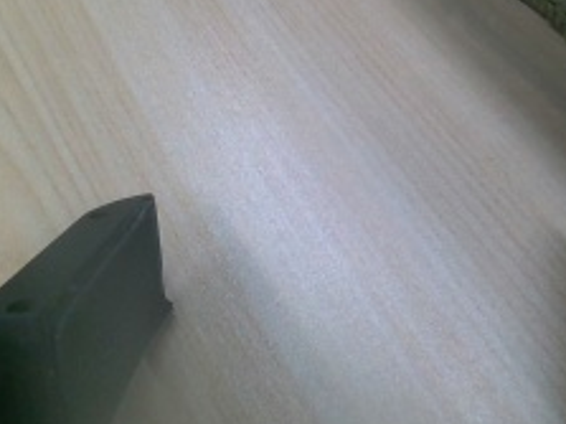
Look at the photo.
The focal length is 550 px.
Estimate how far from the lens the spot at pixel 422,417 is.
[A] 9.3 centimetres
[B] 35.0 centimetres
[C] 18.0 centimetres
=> A
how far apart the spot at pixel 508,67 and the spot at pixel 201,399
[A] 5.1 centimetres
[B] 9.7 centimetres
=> B
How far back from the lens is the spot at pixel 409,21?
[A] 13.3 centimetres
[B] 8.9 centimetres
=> A
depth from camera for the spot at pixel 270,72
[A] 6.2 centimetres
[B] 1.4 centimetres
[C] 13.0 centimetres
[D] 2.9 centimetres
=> C
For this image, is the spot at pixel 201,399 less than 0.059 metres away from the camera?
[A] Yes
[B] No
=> B
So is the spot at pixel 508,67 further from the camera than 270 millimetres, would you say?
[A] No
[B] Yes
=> A
